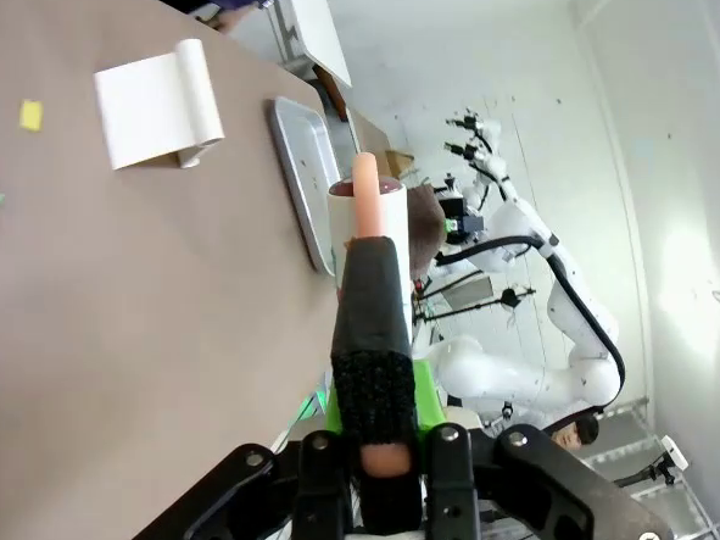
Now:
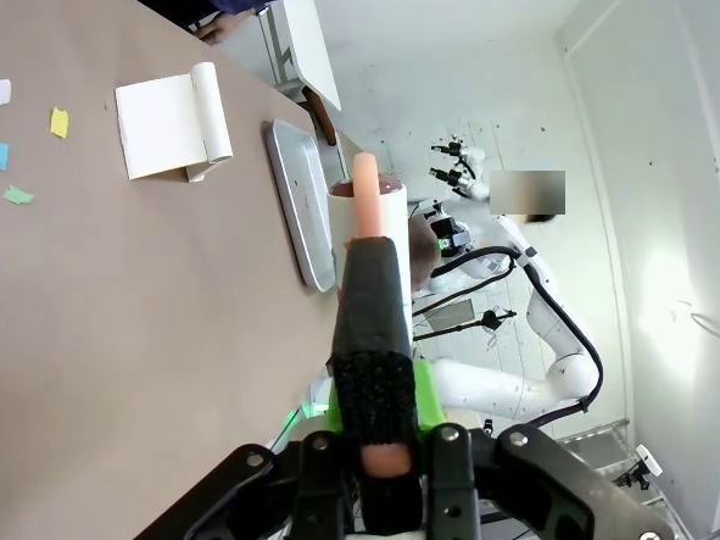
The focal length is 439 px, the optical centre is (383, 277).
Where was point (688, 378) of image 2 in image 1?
[709, 358]
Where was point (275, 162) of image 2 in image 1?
[280, 142]
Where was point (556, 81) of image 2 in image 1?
[571, 53]
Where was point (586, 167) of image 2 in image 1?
[604, 141]
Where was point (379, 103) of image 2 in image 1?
[392, 78]
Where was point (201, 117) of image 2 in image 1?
[188, 99]
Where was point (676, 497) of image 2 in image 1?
[695, 480]
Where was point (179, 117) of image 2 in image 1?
[164, 100]
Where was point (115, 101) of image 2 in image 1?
[94, 87]
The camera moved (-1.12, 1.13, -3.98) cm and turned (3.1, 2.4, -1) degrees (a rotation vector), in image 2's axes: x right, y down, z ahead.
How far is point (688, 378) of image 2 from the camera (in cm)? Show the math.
Match in image 1: (709, 358)
Lens distortion: too large to triangulate
Depth ~ 259.5 cm
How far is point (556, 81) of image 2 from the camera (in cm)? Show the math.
Match in image 1: (571, 53)
Lens distortion: too large to triangulate
Depth ~ 357.5 cm
